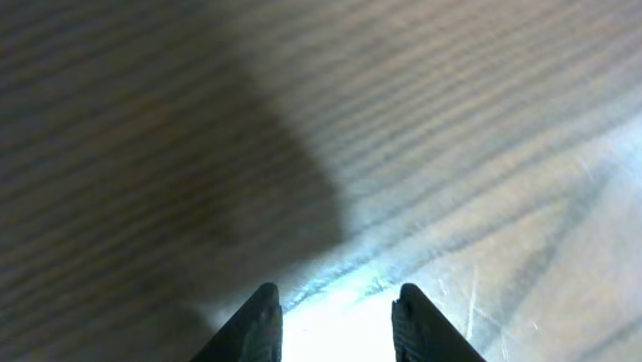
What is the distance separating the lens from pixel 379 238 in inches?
4.70

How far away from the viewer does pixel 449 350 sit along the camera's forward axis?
0.210 ft

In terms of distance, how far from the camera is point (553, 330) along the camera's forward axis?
0.14 m

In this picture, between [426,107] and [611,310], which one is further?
[611,310]

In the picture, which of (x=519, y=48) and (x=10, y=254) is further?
(x=519, y=48)

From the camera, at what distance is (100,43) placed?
3.69 inches

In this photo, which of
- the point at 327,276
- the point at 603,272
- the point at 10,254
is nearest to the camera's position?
the point at 10,254

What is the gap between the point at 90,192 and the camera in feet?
0.32

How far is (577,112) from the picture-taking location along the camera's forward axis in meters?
0.13

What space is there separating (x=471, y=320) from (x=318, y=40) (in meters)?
0.10

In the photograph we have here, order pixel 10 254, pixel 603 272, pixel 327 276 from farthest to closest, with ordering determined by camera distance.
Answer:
pixel 603 272 > pixel 327 276 > pixel 10 254

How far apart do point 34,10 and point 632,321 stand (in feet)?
0.71

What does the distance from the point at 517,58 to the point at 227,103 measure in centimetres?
9.1

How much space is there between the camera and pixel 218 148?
0.10 m

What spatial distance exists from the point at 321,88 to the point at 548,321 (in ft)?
0.38

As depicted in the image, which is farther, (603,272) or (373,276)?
(603,272)

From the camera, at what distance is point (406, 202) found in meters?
0.12

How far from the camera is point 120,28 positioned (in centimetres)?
9.4

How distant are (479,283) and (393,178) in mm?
48

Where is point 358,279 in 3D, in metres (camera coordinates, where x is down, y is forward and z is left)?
(0.029, 0.119, -0.011)

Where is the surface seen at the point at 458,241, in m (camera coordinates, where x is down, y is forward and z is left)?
(0.019, 0.127, -0.043)

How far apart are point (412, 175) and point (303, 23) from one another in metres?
0.05

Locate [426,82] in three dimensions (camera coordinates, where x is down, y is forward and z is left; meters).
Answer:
(-0.029, 0.117, -0.031)
